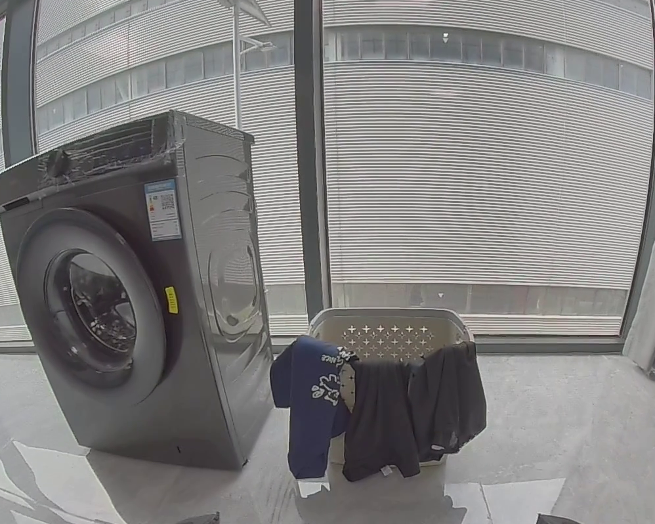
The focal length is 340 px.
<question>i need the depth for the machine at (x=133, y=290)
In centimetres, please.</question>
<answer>about 65.6cm</answer>
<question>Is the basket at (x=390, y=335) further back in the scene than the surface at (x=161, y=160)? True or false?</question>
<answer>true</answer>
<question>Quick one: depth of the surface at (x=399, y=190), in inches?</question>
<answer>about 53.5in</answer>
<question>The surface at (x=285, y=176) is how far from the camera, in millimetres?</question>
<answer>about 1379mm</answer>
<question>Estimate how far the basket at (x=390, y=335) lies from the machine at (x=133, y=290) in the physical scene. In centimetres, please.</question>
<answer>about 65.1cm</answer>
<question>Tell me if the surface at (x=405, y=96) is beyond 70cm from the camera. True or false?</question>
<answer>true</answer>
